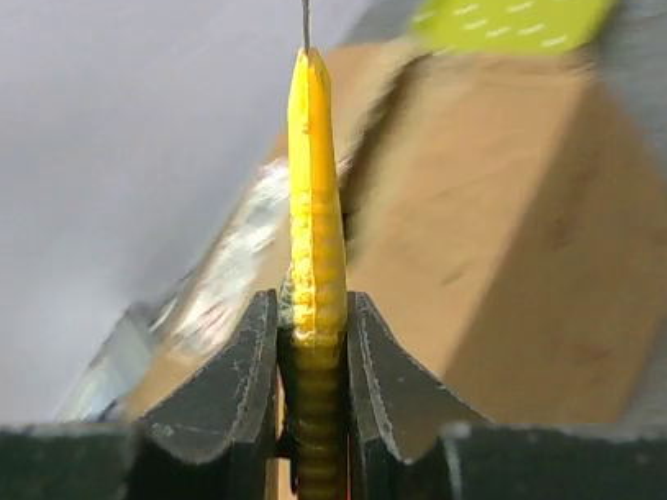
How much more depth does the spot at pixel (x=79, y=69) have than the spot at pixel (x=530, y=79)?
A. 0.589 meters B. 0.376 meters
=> B
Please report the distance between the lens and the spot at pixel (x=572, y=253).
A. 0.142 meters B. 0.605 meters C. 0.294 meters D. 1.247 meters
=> C
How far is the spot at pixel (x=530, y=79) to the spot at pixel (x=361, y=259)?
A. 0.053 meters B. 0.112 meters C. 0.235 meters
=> B
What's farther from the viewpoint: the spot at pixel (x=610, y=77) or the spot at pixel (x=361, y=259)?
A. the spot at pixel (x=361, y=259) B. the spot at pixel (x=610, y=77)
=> B
